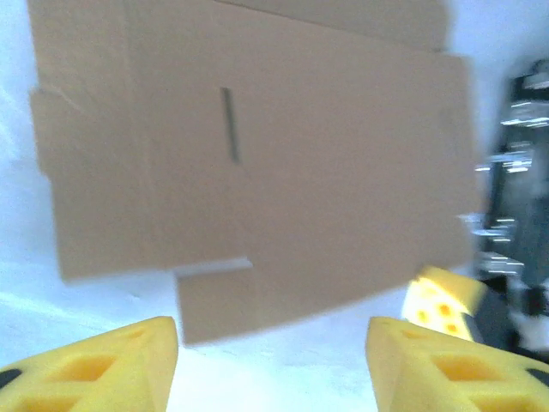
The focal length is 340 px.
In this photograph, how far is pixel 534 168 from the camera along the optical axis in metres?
0.376

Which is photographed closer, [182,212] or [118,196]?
[118,196]

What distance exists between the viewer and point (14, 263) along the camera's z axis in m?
0.174

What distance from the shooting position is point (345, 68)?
0.251 meters

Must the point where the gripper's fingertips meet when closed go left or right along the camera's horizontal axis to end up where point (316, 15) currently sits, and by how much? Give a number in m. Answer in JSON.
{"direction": "right", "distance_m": 0.031}

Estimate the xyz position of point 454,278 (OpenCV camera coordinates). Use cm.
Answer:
(12.9, 5.0, 23.3)

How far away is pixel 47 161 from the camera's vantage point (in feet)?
0.555

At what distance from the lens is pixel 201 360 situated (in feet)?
0.853

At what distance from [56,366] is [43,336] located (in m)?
0.161

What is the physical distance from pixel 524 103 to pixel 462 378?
0.408 m

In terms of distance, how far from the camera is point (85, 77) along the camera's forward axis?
167 millimetres

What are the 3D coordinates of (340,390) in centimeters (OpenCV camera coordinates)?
(8.2, 21.0, 38.3)

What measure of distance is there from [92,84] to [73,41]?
2.0cm

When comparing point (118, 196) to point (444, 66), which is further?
point (444, 66)

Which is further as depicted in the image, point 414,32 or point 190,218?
point 414,32

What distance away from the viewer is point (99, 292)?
203 mm

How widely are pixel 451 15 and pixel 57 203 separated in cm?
34.6

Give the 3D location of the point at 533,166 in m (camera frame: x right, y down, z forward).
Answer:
(0.298, -0.045, 0.377)

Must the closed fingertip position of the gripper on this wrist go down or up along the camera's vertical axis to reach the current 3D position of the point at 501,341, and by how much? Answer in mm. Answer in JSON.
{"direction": "down", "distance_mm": 52}

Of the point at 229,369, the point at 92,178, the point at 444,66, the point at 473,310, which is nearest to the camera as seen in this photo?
the point at 92,178

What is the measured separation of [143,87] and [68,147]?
0.050m

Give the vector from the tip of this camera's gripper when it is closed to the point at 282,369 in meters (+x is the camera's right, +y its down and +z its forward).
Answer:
(0.012, 0.118, 0.223)

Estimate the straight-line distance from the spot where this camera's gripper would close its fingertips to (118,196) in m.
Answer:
0.139

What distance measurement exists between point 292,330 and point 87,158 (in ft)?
0.735

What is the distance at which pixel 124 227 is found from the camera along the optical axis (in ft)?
0.653

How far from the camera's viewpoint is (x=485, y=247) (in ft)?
1.470

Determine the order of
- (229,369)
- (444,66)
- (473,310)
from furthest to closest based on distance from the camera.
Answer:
1. (444,66)
2. (229,369)
3. (473,310)
